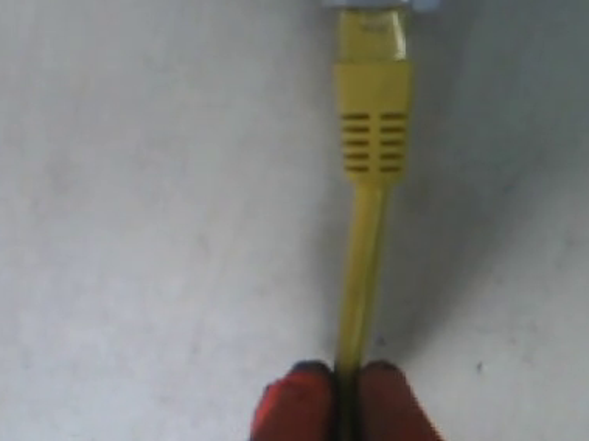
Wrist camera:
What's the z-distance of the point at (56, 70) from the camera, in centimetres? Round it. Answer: 13 cm.
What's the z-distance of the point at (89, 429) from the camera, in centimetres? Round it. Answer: 14 cm.
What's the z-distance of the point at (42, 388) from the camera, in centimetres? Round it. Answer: 14 cm.
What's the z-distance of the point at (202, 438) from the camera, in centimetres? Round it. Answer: 14 cm.
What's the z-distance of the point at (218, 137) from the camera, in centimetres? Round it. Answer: 13 cm.
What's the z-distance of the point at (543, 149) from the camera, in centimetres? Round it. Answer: 13 cm.
